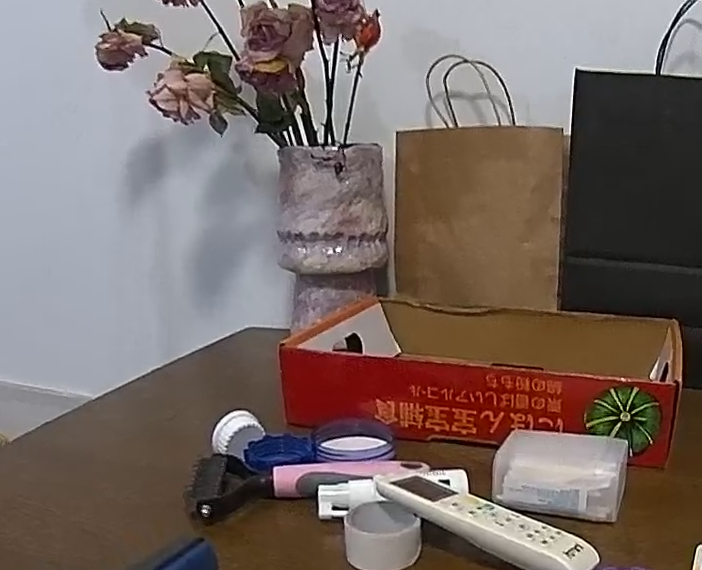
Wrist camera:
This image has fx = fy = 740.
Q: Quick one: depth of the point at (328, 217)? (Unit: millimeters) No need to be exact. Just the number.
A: 857
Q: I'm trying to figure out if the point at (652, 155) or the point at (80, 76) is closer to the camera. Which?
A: point at (652, 155)
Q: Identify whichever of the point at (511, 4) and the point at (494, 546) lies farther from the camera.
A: point at (511, 4)
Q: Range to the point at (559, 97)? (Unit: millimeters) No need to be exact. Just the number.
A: 852
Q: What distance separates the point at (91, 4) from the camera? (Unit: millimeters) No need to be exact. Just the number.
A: 1105
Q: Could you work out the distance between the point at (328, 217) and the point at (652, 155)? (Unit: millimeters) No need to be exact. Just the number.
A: 366
